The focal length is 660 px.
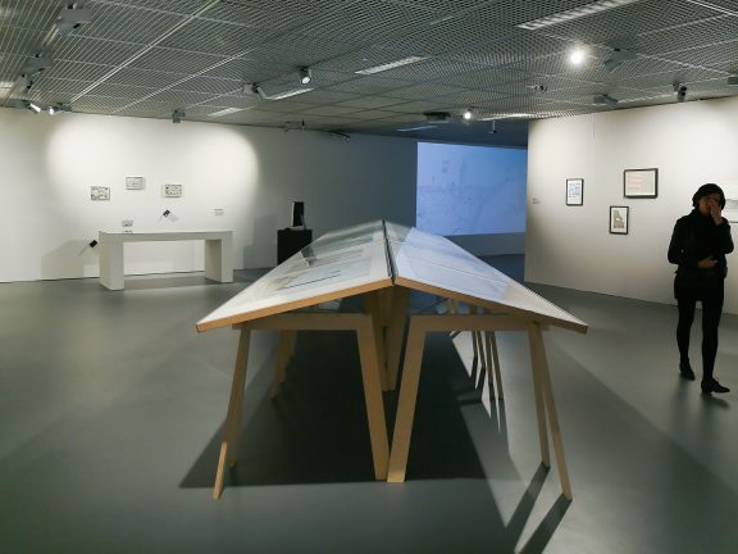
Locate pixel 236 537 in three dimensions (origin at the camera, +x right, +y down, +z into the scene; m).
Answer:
(-0.53, 1.05, 2.68)

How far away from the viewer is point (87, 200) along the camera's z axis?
1142 cm

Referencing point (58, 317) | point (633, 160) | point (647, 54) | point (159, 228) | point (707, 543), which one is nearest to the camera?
point (707, 543)

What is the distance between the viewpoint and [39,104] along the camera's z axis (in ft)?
33.5

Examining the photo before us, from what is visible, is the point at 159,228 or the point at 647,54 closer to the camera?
the point at 647,54

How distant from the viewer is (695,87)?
762cm

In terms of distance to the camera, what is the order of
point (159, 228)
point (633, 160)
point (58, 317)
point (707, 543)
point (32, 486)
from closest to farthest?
point (707, 543)
point (32, 486)
point (58, 317)
point (633, 160)
point (159, 228)

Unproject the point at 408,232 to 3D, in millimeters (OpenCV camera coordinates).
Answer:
(376, -424, 6319)

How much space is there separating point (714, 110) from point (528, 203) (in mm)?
3631

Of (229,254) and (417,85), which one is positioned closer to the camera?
(417,85)

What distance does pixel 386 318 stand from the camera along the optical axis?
255 inches

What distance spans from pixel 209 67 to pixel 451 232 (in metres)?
10.2

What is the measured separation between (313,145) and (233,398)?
1124cm

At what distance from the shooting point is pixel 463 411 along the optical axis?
4329 millimetres

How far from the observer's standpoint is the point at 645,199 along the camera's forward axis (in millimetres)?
9365

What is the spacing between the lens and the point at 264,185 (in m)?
13.3

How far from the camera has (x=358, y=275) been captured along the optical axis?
304cm

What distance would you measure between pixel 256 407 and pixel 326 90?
16.7 ft

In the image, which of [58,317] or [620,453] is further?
[58,317]

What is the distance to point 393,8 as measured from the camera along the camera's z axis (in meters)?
4.63

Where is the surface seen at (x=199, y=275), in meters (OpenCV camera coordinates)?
(-3.08, -0.04, 12.11)

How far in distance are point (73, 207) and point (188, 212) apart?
6.50 ft

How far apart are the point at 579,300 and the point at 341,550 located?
7472 mm
